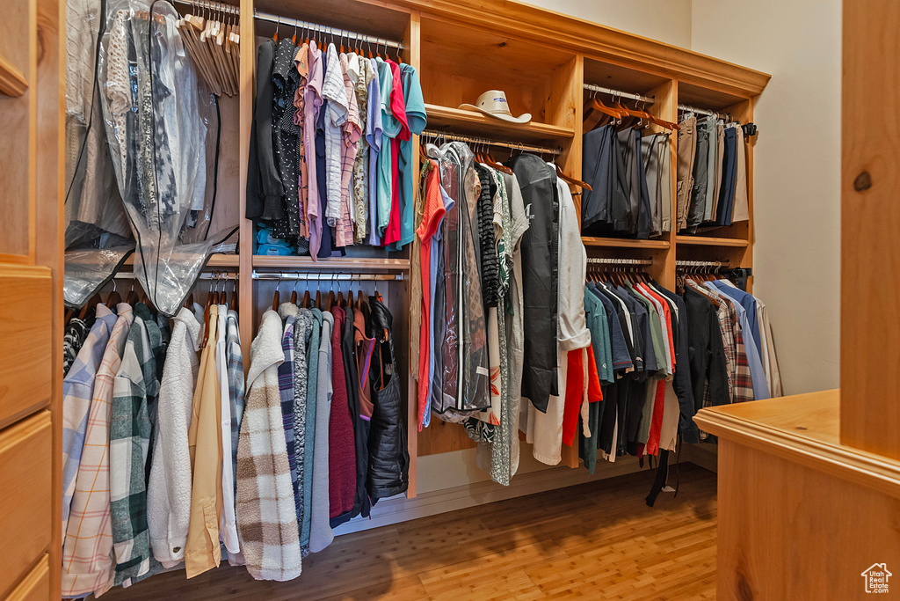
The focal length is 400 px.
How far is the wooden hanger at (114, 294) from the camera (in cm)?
142.9
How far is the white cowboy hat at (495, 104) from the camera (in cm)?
178.7
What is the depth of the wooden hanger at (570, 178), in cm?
185.4
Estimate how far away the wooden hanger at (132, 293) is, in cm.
137.0
